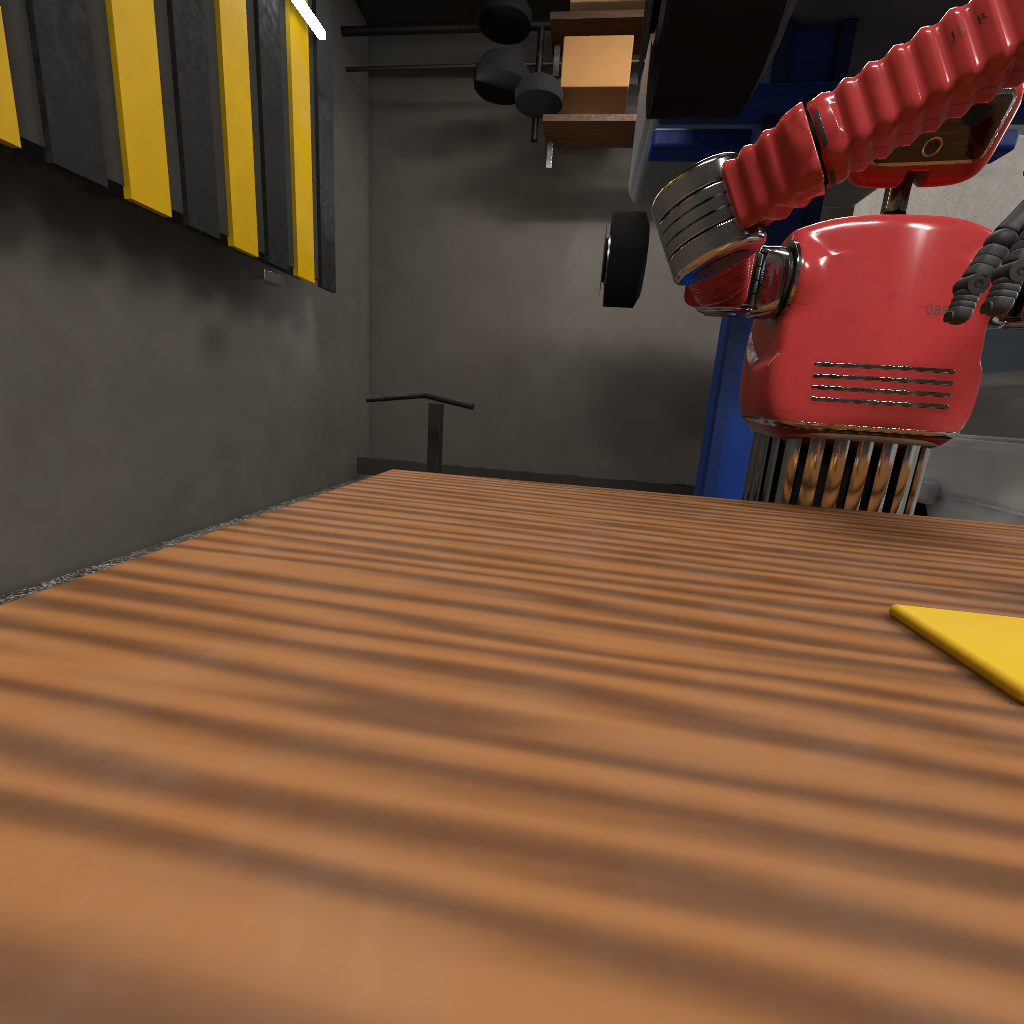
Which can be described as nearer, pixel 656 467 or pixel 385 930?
pixel 385 930

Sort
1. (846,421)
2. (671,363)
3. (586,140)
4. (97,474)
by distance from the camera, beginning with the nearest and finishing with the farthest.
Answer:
(846,421)
(97,474)
(586,140)
(671,363)

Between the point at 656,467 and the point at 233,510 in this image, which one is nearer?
the point at 233,510

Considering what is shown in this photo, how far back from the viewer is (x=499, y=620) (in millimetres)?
270

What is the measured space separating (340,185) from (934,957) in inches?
223.93

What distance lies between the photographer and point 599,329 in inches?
198.62

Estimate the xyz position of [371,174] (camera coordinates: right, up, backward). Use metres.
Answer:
(-1.480, 3.555, -5.018)

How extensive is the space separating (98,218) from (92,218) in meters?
0.03

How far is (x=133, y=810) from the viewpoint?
0.14 metres

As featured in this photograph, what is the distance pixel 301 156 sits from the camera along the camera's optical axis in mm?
3331

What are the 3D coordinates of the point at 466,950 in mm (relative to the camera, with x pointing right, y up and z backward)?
(-10, -99, -108)

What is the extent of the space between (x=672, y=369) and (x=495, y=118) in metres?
3.06

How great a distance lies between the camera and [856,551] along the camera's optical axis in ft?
1.53

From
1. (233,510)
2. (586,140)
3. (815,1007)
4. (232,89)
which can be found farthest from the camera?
(586,140)

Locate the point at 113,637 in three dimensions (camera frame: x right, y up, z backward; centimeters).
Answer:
(-18.9, -5.9, -22.6)

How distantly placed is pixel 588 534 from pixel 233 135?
11.557ft

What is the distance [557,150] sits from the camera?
4738mm

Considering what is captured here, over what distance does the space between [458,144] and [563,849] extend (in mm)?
6099

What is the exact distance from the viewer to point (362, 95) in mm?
4742

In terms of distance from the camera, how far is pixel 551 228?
489.8 cm

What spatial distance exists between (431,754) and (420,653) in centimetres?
6.8

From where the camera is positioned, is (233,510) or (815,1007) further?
(233,510)

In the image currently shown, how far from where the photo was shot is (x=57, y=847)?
12.5cm
